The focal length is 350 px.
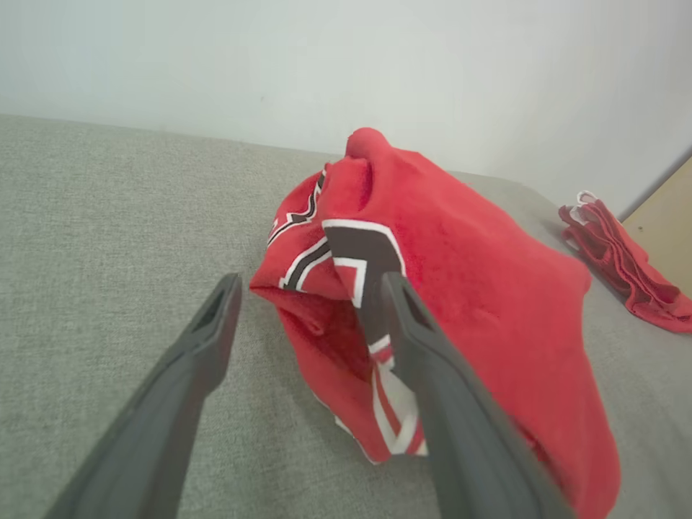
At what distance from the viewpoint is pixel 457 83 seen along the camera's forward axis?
0.580 m

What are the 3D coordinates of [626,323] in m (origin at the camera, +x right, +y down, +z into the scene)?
(0.264, 0.061, 0.345)

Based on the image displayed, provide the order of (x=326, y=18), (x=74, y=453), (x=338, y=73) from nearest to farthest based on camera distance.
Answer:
(x=74, y=453) < (x=326, y=18) < (x=338, y=73)

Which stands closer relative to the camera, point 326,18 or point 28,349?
point 28,349

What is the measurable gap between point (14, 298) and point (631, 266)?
496 mm

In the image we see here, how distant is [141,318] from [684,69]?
3.677 feet

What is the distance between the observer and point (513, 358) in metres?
0.119

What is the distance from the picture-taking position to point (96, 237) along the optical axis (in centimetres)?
16.6

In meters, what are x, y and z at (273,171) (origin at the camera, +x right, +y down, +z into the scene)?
(-0.062, -0.075, 0.297)

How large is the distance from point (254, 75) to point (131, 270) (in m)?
0.369

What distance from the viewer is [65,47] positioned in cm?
33.1

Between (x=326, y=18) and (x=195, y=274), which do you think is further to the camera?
(x=326, y=18)

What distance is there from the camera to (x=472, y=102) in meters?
0.618

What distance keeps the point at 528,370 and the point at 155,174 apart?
0.789 ft

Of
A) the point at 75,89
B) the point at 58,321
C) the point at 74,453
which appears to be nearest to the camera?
the point at 74,453

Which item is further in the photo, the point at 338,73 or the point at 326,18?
the point at 338,73

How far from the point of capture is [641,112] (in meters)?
0.821

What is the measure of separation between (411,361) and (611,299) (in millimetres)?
383

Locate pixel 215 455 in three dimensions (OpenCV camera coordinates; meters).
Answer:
(-0.048, 0.074, 0.121)

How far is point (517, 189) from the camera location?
58.9 centimetres

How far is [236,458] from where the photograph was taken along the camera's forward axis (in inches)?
4.87

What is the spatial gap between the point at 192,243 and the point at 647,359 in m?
0.383

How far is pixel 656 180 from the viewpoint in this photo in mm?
1068
